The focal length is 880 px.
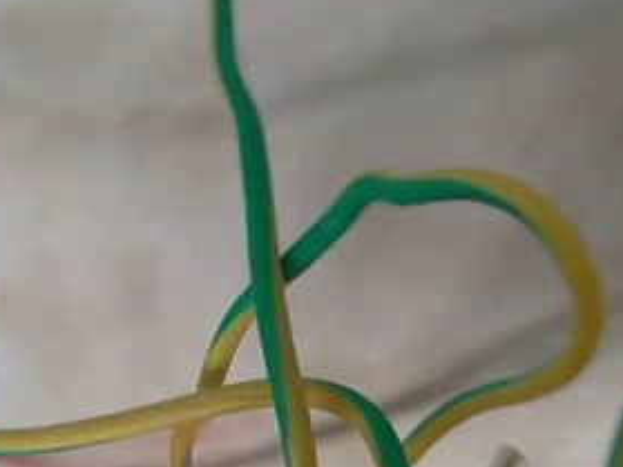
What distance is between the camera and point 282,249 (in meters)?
0.140

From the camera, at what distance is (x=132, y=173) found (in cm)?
15.0

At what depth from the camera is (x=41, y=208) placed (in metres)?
0.160

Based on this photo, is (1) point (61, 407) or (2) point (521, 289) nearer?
(2) point (521, 289)

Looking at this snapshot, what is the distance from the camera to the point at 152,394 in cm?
15.9

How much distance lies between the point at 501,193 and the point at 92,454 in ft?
0.310

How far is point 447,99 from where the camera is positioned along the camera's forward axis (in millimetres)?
123

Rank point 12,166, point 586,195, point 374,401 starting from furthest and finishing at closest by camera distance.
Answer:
1. point 12,166
2. point 374,401
3. point 586,195

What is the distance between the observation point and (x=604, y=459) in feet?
0.408

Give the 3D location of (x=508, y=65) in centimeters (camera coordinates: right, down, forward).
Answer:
(2.7, -2.3, 11.9)

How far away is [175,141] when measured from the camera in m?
0.145

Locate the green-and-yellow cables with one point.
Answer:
(264,253)

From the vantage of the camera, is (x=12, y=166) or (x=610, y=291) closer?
(x=610, y=291)

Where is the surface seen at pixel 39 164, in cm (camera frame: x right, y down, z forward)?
(-4.6, -1.2, 15.8)

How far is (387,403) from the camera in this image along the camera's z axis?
5.46 inches

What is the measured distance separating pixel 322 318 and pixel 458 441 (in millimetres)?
29

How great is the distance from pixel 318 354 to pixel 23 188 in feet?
0.198
